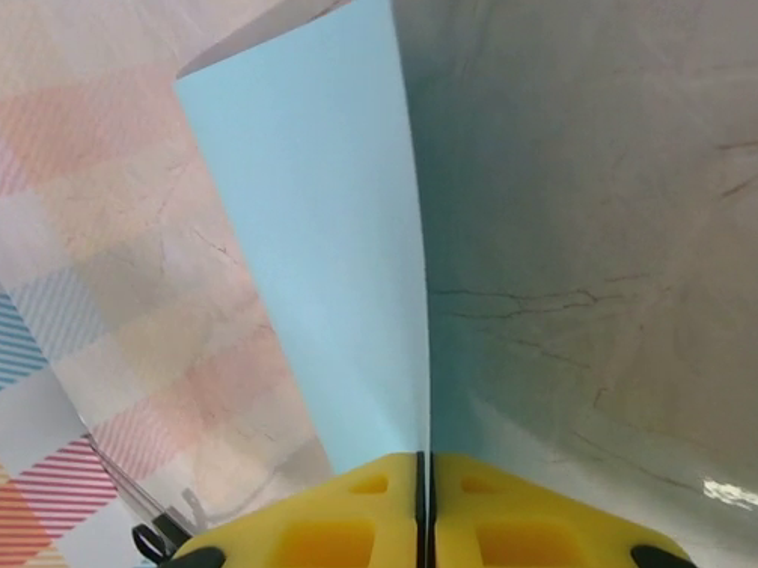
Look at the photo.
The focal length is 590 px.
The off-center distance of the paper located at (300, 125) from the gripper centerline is one inch left.
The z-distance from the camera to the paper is four inches.
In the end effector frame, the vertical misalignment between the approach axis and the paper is two inches up.
